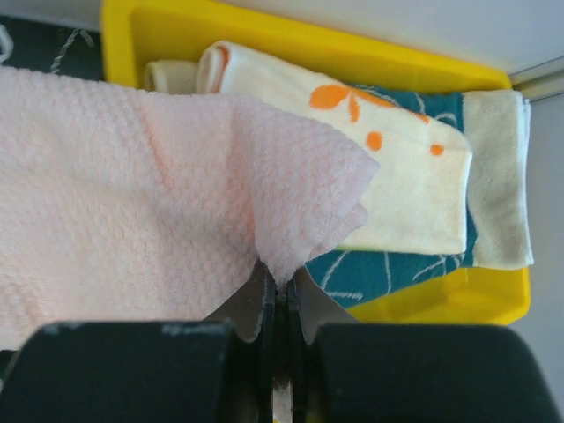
What's the distance between the folded cream towel at pixel [388, 185] and the pink towel at pixel [133, 195] (cm)? No need to be exact. Reply in plain English.
Somewhere around 20 cm.

What's the z-distance of the folded cream towel at pixel [388, 185] from the camera (cm)? No need to be exact. Reply in plain English.
About 28 cm from the camera.

Measure how far the teal towel at pixel [388, 269] and the point at [106, 200] are from each other. I need it in cm. No need to be exact. Reply in plain English.
Roughly 23 cm.

